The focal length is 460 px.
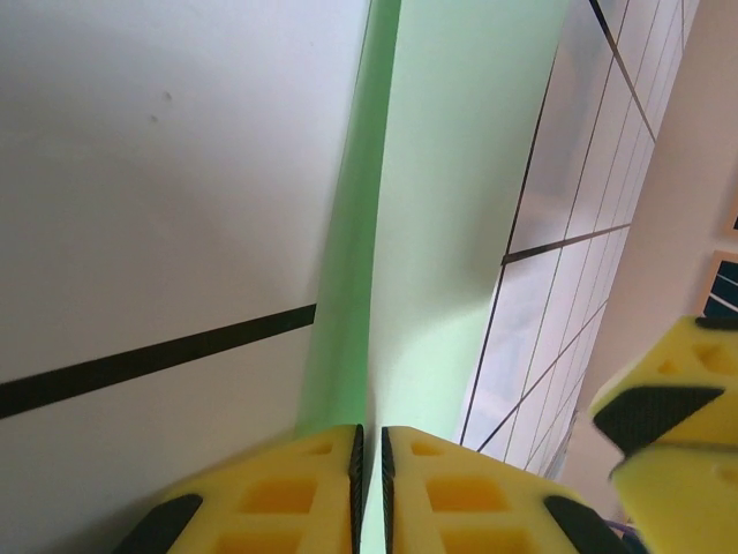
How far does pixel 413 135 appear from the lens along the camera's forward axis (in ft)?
0.309

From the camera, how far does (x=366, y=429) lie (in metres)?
0.107

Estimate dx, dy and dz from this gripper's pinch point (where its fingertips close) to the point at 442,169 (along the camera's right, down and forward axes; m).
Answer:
(0.017, -0.061, 0.015)

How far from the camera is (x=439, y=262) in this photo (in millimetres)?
123

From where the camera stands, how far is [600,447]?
0.702m

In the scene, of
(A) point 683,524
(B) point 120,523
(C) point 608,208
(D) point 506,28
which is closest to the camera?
(B) point 120,523

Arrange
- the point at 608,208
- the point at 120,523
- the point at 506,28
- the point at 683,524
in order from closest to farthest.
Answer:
the point at 120,523 → the point at 683,524 → the point at 506,28 → the point at 608,208

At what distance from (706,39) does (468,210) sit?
0.651 m

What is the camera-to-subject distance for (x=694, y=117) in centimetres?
57.8

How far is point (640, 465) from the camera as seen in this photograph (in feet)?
0.304

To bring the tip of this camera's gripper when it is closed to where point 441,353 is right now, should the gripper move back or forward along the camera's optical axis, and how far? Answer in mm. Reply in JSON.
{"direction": "forward", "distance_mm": 50}

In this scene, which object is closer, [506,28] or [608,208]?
[506,28]

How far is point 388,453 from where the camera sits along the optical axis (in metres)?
0.080

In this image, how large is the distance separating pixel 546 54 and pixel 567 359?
13.00 inches

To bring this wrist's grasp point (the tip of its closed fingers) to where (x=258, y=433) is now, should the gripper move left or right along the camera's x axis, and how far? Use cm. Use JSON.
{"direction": "left", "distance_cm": 2.1}

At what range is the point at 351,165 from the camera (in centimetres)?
8.1

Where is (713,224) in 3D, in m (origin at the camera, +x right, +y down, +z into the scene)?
(0.447, -0.071, 0.582)

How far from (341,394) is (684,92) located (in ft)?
2.253

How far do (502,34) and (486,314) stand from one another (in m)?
0.095

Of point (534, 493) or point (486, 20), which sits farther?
point (486, 20)

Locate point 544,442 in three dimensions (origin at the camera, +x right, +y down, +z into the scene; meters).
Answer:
(0.176, 0.161, 0.449)

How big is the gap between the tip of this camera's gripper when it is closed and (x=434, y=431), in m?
0.070

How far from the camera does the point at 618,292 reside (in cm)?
63.9

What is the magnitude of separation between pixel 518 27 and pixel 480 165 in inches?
1.51

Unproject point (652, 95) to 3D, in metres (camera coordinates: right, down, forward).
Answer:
(0.252, -0.163, 0.400)

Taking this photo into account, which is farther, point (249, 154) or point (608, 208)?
point (608, 208)

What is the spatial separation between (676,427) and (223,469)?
103mm
